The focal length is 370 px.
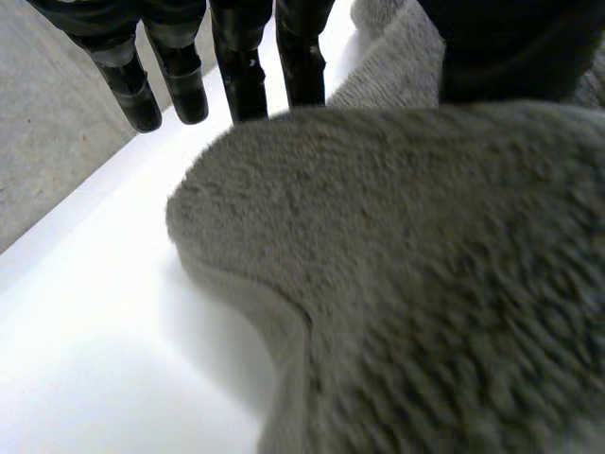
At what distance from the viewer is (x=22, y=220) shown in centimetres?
43.8

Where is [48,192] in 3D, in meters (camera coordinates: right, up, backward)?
(-0.313, 0.046, -0.452)

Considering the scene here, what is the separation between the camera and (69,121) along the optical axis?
0.46 meters

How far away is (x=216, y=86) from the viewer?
465mm

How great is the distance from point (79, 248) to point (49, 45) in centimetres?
29.9

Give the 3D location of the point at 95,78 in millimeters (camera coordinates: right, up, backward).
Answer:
(-266, 194, -471)

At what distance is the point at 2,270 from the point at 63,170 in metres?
0.15

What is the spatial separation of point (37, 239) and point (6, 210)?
0.296 ft

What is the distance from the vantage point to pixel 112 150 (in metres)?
0.50

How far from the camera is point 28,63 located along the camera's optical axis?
424 mm

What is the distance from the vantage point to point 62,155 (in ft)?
1.50

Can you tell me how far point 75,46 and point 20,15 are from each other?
0.06 meters

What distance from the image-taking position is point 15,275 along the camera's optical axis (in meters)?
0.32

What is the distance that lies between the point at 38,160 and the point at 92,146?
0.207 ft

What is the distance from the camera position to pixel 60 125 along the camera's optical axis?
1.482 ft

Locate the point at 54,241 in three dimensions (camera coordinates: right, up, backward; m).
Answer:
(-0.231, -0.011, -0.342)

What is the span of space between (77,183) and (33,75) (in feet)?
0.43

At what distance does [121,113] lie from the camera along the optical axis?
1.632ft
